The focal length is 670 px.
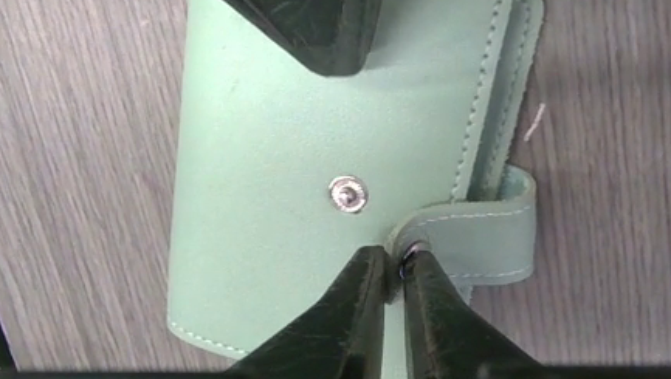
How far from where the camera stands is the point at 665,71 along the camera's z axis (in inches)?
5.50

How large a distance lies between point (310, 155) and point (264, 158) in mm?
11

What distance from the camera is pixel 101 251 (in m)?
0.205

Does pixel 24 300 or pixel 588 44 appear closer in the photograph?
pixel 588 44

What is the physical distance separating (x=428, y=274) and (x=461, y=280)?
0.031 m

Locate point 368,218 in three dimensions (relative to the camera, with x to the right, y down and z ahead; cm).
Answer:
(0.8, 0.7, 15.4)

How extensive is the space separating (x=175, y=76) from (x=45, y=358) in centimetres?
11.0

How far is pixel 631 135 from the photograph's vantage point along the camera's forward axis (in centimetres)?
14.6

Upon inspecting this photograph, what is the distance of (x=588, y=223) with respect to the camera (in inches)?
6.13

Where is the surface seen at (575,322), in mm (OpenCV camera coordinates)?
(61, 34, 165)

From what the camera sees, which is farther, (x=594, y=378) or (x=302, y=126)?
(x=302, y=126)

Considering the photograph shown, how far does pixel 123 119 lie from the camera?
0.617 feet

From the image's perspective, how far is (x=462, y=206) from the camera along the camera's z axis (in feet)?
0.479

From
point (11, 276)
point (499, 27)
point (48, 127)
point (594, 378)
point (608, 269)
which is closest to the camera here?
point (594, 378)

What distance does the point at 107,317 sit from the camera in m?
0.213

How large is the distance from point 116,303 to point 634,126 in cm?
15.6

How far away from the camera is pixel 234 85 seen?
155 millimetres

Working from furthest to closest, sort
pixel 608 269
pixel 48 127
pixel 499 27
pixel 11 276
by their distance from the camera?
pixel 11 276, pixel 48 127, pixel 608 269, pixel 499 27

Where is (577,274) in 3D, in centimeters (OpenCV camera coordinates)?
(6.0, 2.1, 16.1)

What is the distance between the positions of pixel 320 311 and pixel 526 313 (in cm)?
8.3

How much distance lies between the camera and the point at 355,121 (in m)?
0.148

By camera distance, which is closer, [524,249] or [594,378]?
[594,378]

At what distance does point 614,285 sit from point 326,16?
3.82 inches
